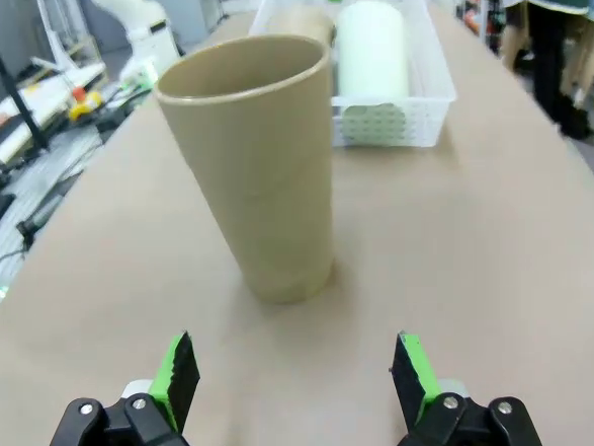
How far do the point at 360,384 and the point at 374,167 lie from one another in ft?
0.681

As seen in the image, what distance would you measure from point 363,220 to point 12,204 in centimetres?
80.1

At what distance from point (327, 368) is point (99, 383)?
15.9cm

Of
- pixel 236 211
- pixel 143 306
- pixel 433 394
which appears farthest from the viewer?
pixel 143 306

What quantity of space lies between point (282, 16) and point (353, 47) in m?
0.102

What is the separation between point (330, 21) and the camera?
0.379 metres

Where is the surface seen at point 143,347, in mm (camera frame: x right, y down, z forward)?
(-109, 87, 236)

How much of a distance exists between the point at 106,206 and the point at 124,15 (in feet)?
2.177

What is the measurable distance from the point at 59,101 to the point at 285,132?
3.576 ft

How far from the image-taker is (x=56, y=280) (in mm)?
292

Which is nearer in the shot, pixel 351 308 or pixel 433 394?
pixel 433 394

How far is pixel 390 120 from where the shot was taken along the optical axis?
0.327 m

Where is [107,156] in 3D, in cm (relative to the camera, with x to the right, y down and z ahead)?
(-24.7, -8.8, 43.4)

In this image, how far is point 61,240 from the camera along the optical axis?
1.085 feet

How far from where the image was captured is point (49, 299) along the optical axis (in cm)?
27.6

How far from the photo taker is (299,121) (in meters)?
0.153

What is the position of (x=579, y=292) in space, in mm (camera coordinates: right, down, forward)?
(213, 50, 216)

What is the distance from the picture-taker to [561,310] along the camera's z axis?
8.28 inches

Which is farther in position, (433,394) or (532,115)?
(532,115)

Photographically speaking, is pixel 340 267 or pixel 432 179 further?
pixel 432 179

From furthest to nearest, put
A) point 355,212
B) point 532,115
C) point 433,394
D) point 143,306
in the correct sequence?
point 532,115 > point 355,212 > point 143,306 > point 433,394

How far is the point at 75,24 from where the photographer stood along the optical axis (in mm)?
2792

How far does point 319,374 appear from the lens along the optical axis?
21.0 cm
